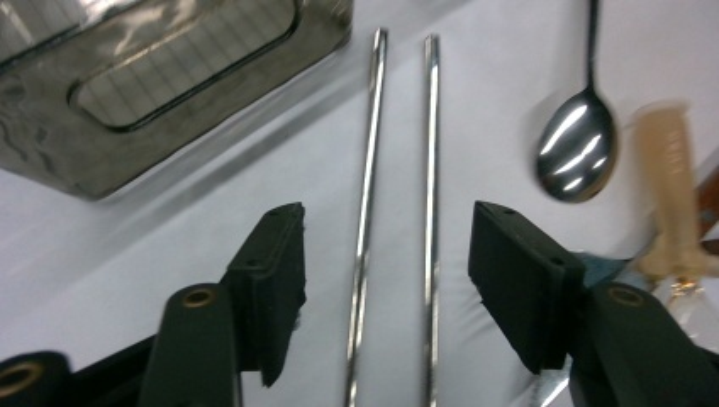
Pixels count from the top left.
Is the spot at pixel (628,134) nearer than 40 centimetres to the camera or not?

Yes

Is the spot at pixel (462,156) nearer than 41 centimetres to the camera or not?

Yes

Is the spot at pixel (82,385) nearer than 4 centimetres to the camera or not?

No

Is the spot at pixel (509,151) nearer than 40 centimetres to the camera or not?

Yes

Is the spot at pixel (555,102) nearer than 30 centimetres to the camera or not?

Yes

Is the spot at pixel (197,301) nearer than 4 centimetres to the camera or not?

No

